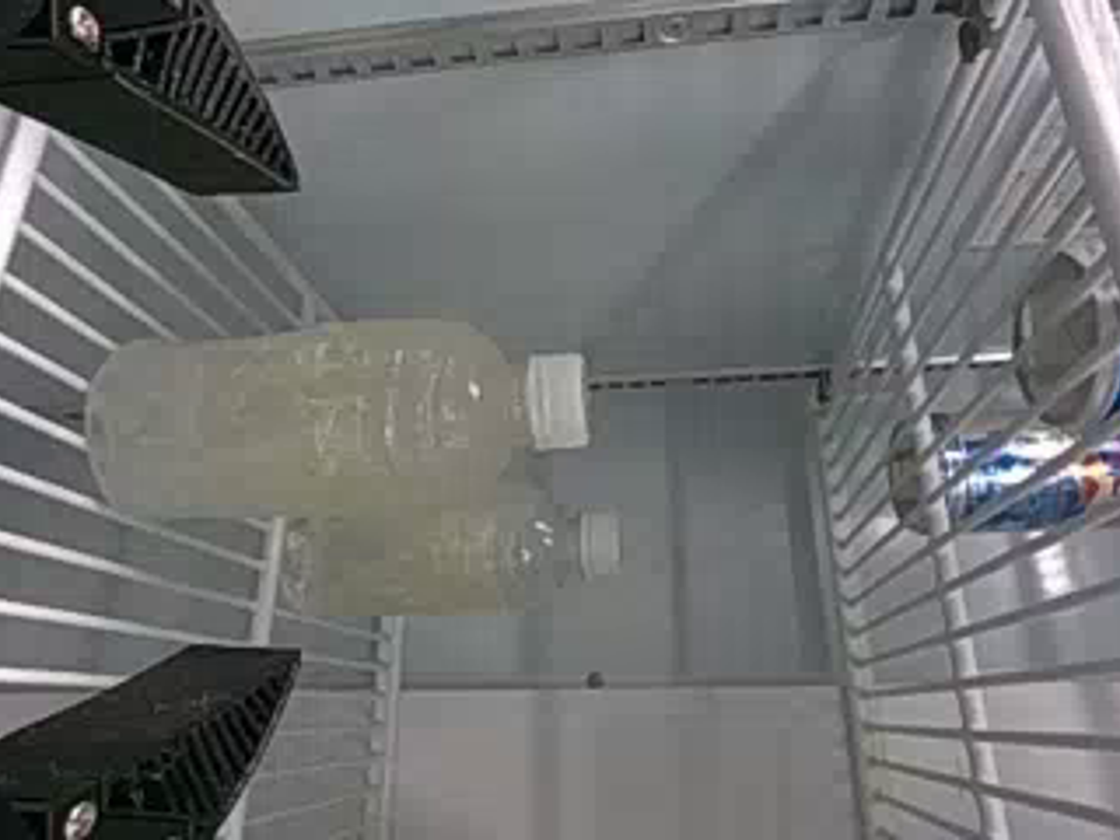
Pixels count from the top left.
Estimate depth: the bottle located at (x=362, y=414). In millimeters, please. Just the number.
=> 220
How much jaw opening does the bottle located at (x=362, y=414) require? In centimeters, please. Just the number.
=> 5.7
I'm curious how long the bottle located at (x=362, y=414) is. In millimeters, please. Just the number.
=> 154
